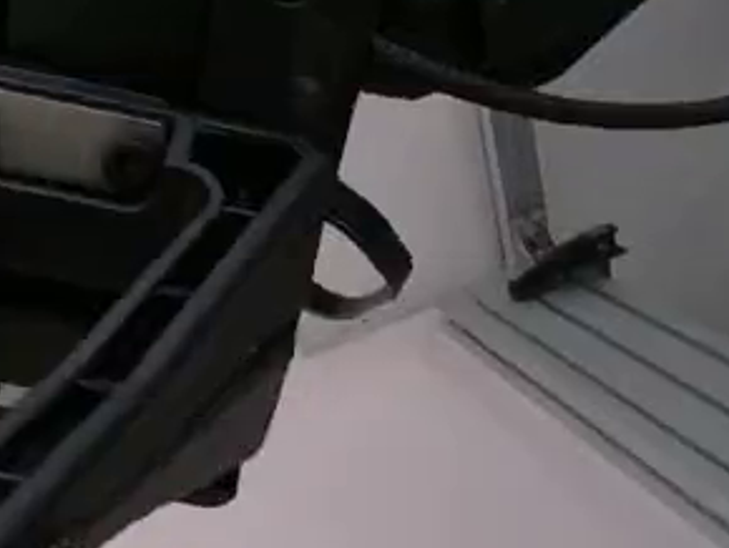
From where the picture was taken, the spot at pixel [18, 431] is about 8.1 centimeters away.
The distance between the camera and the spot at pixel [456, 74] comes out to 20.9 centimeters.
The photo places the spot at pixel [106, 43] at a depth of 12.9 centimeters.
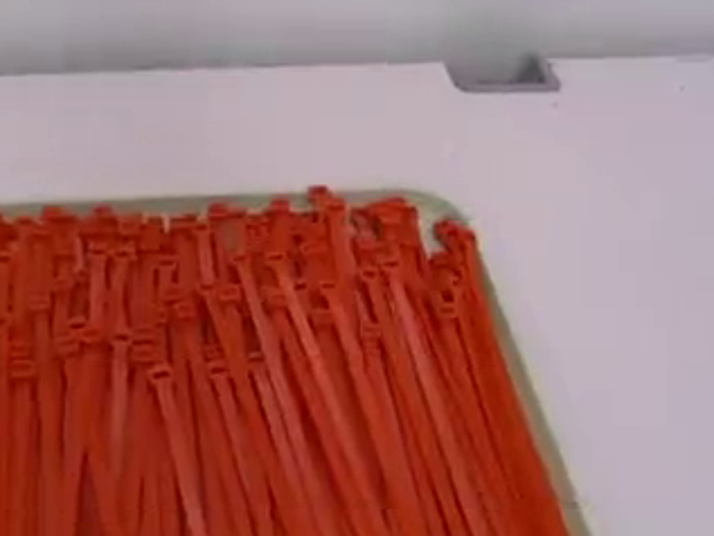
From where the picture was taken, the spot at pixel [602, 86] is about 55.5 centimeters away.
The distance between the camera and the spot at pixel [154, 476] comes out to 32.0 centimeters.
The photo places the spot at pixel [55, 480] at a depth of 31.0 centimeters.
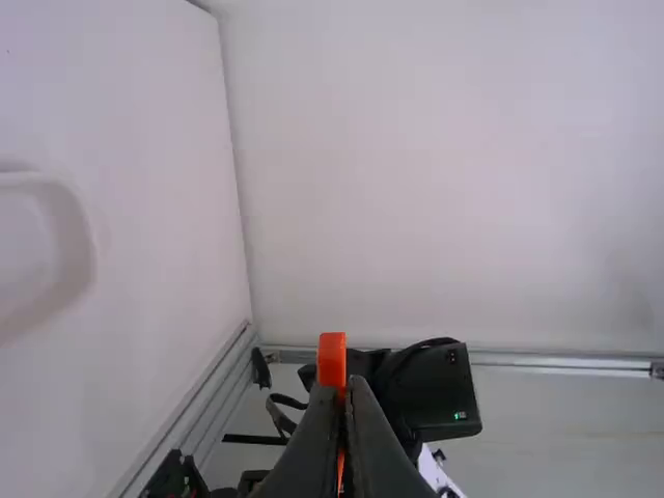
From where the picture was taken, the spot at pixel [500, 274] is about 93.4 centimeters away.
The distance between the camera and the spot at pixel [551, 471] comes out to 93.6 centimeters.
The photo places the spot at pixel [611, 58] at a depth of 77.6 centimeters.
